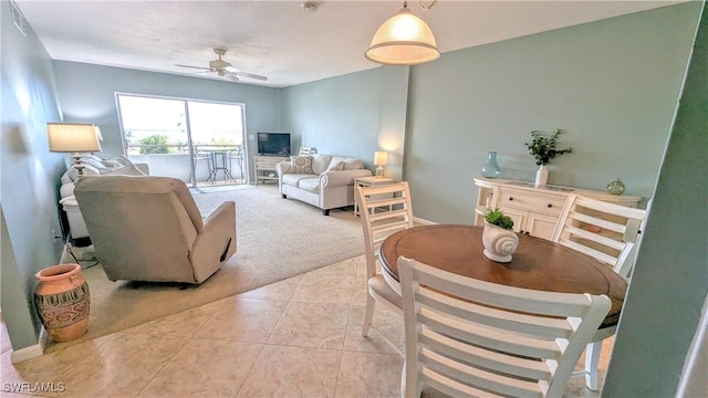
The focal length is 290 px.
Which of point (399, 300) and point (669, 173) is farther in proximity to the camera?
point (399, 300)

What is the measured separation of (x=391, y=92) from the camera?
14.7 feet

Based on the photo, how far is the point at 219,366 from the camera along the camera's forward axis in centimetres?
161

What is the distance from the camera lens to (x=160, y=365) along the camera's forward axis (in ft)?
5.25

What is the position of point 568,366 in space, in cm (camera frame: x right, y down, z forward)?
(52, 40, 69)

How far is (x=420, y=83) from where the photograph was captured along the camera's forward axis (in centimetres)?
413

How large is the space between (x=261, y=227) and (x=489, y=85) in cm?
344

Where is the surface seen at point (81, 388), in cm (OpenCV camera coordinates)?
(-138, 96, 145)

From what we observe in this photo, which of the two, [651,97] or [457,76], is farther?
[457,76]

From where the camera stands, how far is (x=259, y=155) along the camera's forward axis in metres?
7.18

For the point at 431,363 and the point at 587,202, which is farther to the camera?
the point at 587,202

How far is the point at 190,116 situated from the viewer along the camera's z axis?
6500 mm

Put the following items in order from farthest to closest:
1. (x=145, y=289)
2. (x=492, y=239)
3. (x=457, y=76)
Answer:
1. (x=457, y=76)
2. (x=145, y=289)
3. (x=492, y=239)

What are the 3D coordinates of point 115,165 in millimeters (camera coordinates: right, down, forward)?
(-3704, -524, 4441)

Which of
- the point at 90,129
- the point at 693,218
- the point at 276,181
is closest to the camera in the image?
the point at 693,218

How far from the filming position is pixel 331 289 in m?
2.46

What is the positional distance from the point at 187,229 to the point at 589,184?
3.61m

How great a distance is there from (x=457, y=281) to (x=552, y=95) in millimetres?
3156

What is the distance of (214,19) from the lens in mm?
2926

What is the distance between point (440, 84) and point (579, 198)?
2717mm

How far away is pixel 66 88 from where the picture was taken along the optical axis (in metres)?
4.96

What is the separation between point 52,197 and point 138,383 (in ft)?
8.83

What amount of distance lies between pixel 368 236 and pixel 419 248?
413 mm
